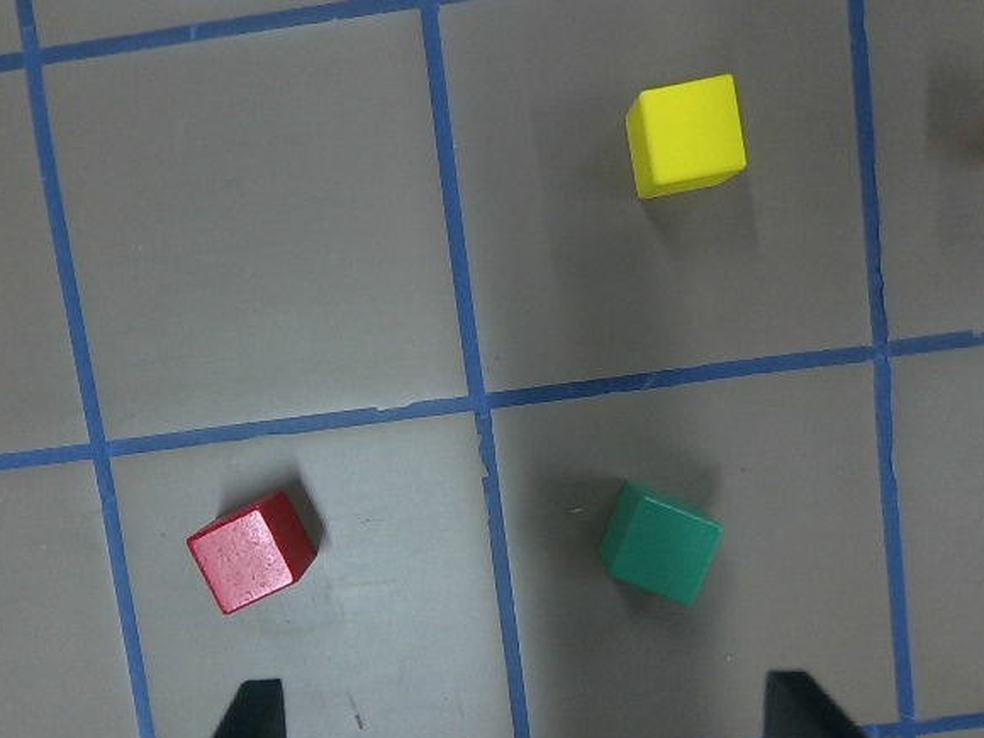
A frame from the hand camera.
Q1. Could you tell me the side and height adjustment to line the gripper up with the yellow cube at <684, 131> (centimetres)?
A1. right by 10.5, up by 17.5

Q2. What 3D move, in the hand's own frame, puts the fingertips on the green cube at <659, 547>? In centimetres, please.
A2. right by 9.7, down by 4.9, forward by 27.2

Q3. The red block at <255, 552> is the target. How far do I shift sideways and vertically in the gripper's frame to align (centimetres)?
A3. left by 12.9, down by 5.5

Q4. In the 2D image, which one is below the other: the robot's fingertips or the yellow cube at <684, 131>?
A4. the robot's fingertips

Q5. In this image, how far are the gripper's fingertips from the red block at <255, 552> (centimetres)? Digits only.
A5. 31.3

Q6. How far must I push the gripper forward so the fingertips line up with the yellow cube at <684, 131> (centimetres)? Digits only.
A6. 27.8

